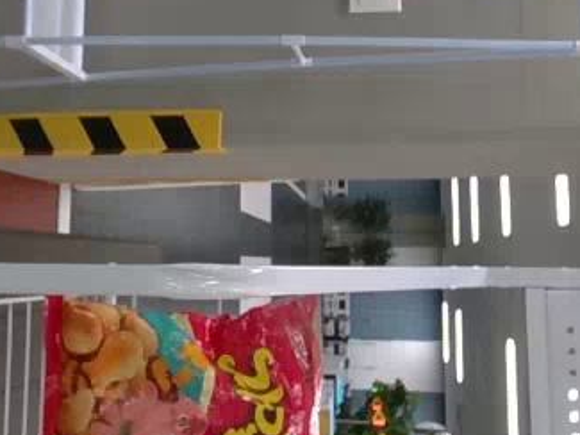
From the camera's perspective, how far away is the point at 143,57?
162.9 cm

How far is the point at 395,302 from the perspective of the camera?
6.590m

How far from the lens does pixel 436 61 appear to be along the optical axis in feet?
4.682

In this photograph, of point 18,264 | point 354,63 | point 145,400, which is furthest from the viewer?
point 354,63

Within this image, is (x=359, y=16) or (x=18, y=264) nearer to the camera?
(x=18, y=264)

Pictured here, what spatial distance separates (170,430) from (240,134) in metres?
1.170

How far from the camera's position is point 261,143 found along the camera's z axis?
160.3 cm

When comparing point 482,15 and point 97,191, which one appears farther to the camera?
point 97,191

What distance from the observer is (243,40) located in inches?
53.44

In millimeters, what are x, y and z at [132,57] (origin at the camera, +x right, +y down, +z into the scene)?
(-375, -382, 1633)

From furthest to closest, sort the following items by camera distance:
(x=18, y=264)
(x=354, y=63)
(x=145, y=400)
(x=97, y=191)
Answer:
(x=97, y=191)
(x=354, y=63)
(x=145, y=400)
(x=18, y=264)

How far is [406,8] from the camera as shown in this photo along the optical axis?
5.131ft

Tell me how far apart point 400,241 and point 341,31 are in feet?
16.226

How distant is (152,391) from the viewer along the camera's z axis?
1.565 ft

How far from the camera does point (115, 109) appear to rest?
1.632 m

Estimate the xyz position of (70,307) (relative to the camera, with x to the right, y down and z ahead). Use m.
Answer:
(-0.148, 0.061, 0.468)

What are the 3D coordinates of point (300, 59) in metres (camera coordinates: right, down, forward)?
(0.021, -0.332, 1.461)

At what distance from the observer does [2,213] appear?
6.587ft

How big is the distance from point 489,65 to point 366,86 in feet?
0.879

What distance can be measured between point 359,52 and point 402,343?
5.318 m

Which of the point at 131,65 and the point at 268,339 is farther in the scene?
the point at 131,65

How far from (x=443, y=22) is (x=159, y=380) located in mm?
1278

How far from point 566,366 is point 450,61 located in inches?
43.42
